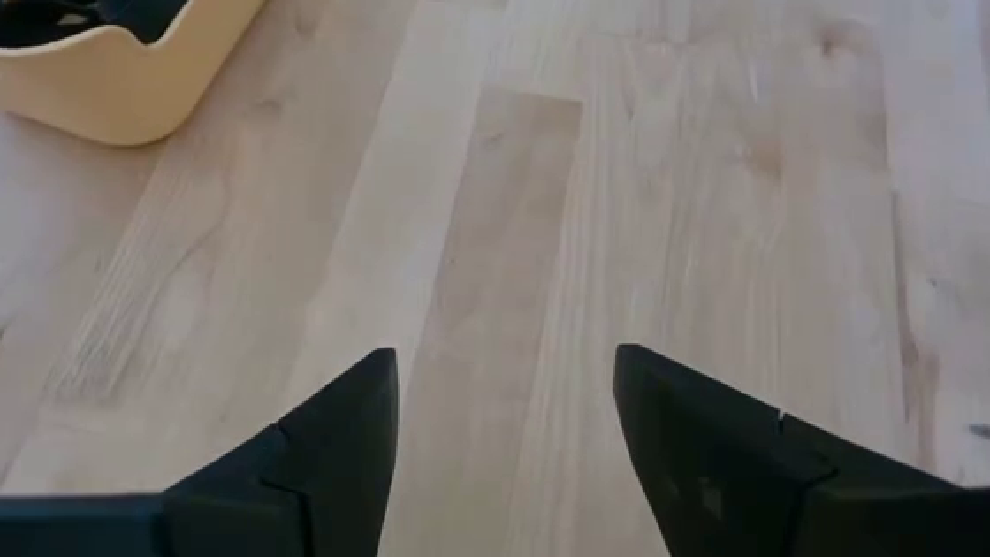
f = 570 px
Left or right: where is the bin at pixel (110, 87) relative to the jaws? Format: JSON
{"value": "left"}
distance from camera to the bin at pixel (110, 87) (millimetres)? Format: JSON
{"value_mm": 219}
